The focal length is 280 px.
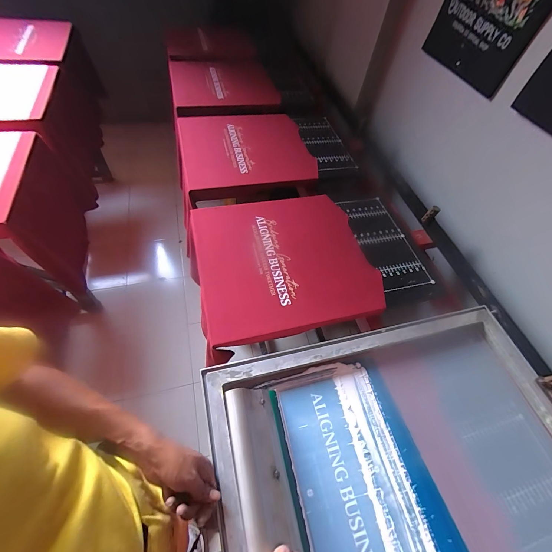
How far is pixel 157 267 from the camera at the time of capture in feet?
6.487

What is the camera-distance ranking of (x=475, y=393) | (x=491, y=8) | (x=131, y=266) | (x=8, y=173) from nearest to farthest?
(x=475, y=393) < (x=491, y=8) < (x=8, y=173) < (x=131, y=266)

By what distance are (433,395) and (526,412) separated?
0.594 ft

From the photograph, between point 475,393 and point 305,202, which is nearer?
point 475,393

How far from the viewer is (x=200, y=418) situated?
1.124 meters

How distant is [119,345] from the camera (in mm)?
1342

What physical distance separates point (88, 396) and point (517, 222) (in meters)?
1.004

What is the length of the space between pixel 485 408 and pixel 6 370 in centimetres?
75.7

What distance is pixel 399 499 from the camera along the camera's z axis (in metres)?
0.455

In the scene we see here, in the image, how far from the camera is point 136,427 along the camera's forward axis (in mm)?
396

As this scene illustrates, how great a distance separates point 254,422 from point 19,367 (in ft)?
1.019

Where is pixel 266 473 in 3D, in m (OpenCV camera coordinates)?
(-0.013, 0.289, 0.405)

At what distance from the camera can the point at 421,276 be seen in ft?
2.351

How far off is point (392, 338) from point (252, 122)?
2.901 feet

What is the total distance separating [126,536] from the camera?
0.286 meters

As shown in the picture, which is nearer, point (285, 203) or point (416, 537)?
point (416, 537)

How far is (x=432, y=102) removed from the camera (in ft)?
2.784

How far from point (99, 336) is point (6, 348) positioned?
1.235 metres

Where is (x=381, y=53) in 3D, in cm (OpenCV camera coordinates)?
(38.6, -81.2, 101.1)

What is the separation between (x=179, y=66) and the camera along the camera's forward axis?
119.5 cm

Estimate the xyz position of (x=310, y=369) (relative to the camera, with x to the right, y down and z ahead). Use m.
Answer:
(0.070, 0.188, 0.559)

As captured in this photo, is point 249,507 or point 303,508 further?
point 303,508

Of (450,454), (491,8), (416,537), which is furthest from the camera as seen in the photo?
(491,8)
